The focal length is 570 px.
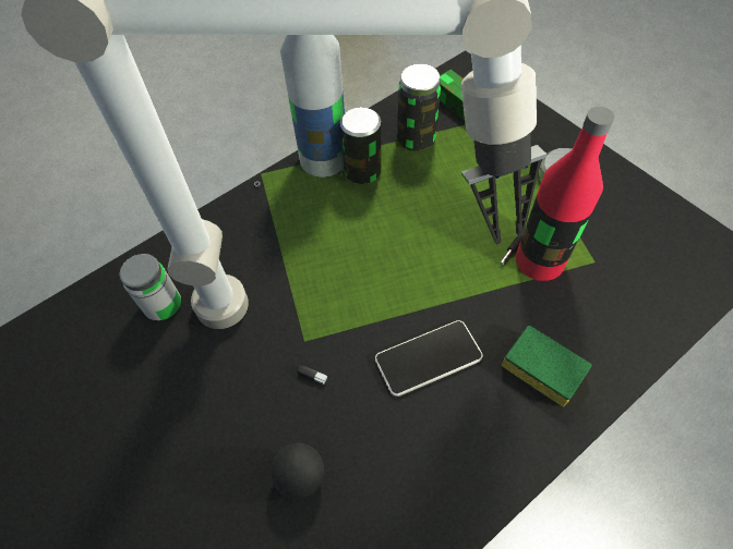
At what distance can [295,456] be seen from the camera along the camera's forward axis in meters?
0.70

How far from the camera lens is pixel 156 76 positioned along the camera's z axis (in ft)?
7.41

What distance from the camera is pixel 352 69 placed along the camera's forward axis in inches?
88.49

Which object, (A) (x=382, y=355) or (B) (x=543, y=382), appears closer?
(B) (x=543, y=382)

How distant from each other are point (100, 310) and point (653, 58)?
2.21m

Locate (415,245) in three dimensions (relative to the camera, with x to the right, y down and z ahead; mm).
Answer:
(79, -47, 938)

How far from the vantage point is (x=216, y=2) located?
18.10 inches

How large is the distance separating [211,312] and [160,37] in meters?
1.98

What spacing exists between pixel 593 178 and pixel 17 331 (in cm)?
86.0

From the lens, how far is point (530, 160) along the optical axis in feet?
2.10

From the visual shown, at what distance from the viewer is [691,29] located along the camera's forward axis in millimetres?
2310

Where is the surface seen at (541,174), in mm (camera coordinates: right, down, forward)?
(297, -170, 984)

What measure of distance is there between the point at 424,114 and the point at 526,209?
13.25 inches

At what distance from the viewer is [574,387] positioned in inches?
30.38

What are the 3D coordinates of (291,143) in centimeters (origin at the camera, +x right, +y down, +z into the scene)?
(-26.7, -47.0, 204.6)

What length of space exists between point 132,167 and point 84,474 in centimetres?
43.5

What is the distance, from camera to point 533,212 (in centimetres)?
80.8

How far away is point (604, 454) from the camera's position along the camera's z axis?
4.749 ft

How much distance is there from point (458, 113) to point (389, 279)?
1.260 feet
